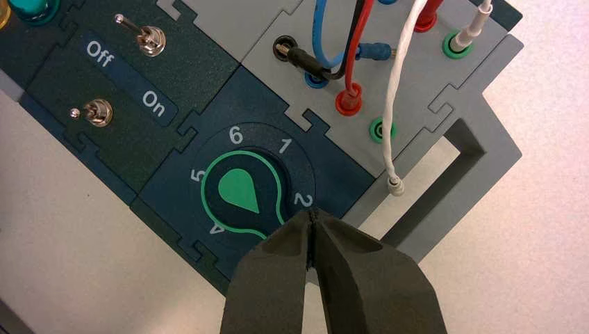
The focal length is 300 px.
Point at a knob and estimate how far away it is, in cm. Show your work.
Pixel: (242, 193)
Edge pixels: (201, 186), (283, 198)
Span in the image = sqrt((283 - 201)^2 + (198 - 186)^2) = 83 px
Physical span ≈ 4.2 cm
Distance from the camera = focal length * physical span / span in the image = 300 * 4.2 / 83 = 15.2 cm
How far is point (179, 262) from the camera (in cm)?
26.8
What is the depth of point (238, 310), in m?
0.069
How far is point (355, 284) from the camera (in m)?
0.073
